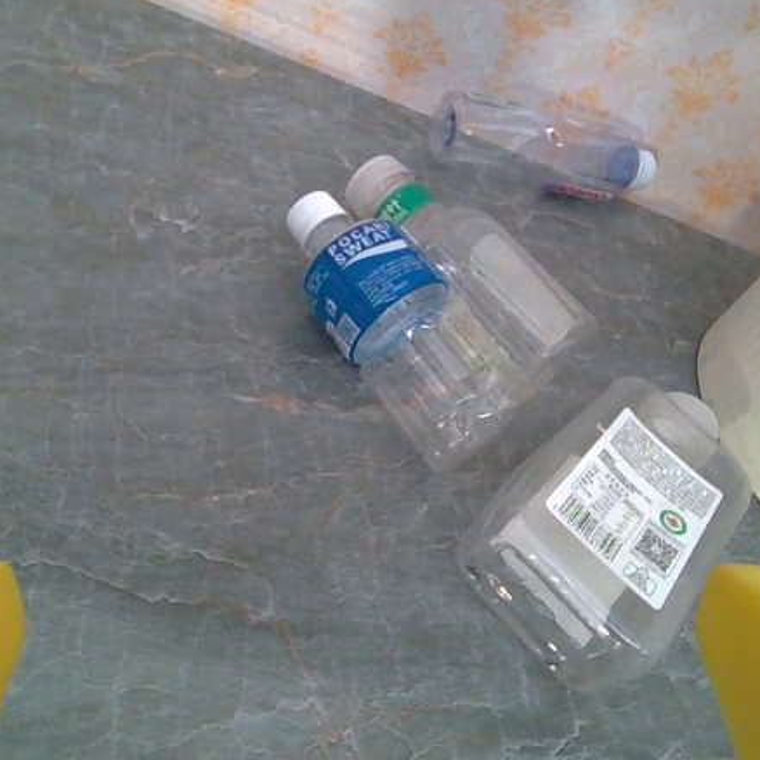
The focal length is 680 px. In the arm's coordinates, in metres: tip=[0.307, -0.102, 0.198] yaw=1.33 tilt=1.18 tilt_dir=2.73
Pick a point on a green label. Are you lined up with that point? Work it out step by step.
Green label: pixel (412, 196)
Spot straight below the gripper: below the picture
Offset right in the picture ≈ 0.083 m
Offset up in the picture ≈ 0.283 m
Picture right, in the arm's axes = (cos(yaw), sin(yaw)) = (cos(1.33), sin(1.33)) = (0.238, 0.971)
Picture up, in the arm's axes = (-sin(yaw), cos(yaw)) = (-0.971, 0.238)
Move = offset right × picture right + offset up × picture up = 0.083 × (0.238, 0.971) + 0.283 × (-0.971, 0.238) = (-0.255, 0.148) m
Target = tip + move = (0.307, -0.102) + (-0.255, 0.148) = (0.052, 0.046) m
Distance to move = √((-0.255)² + 0.148²) = 0.295 m
Lined up (within 0.02 m)? 0.295 ≥ 0.02, so no
